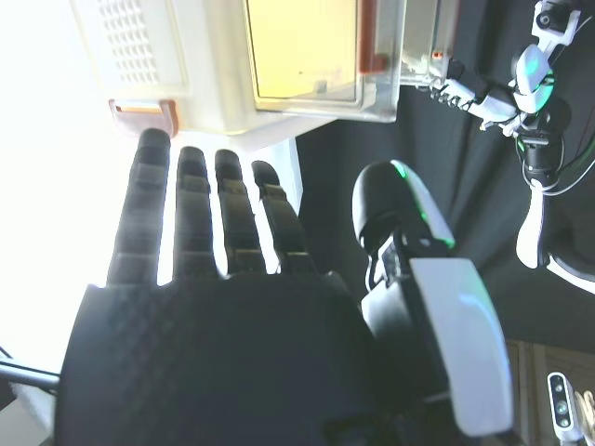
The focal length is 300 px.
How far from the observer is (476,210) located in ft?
2.703

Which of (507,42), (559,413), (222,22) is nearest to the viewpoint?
(222,22)

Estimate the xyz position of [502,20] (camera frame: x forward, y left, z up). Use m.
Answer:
(0.620, -0.453, 0.487)

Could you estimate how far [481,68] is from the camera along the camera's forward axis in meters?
0.679

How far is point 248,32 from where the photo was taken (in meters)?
0.174

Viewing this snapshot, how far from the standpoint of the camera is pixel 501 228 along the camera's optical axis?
31.90 inches

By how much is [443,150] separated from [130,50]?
31.55 inches

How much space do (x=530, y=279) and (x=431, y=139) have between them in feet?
1.630

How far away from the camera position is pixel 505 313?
91.0 centimetres

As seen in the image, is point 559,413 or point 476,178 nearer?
point 559,413

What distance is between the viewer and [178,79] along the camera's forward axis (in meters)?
0.186

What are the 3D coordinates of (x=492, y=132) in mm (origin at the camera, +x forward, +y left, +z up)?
(731, -491, 272)

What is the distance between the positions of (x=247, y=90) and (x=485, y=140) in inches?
30.44

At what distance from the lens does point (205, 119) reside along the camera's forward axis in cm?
19.2

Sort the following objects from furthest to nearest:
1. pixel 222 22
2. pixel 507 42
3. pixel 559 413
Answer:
pixel 507 42 → pixel 559 413 → pixel 222 22

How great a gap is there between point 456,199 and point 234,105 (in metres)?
0.815

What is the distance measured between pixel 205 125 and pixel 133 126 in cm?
7.5

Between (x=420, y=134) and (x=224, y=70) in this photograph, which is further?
(x=420, y=134)

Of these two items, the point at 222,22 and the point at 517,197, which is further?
the point at 517,197

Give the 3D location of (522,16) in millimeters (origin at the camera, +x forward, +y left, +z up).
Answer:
(601, -488, 487)

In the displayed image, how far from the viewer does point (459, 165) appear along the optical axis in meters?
0.797

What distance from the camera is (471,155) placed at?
30.44 inches
